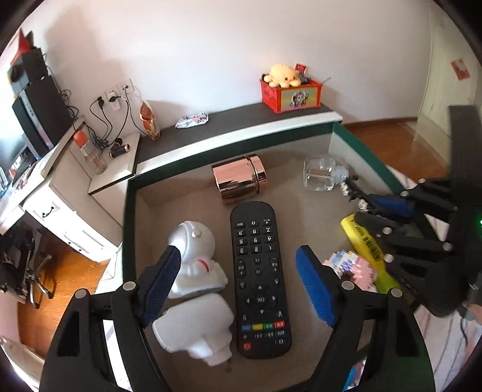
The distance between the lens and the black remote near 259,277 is 14.5 centimetres.
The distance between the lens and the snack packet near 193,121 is 96.7 centimetres.
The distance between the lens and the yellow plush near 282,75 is 80.0 centimetres.
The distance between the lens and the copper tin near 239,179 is 18.5 centimetres.
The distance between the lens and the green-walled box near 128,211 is 16.5 centimetres.
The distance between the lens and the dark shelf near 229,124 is 92.5 centimetres.
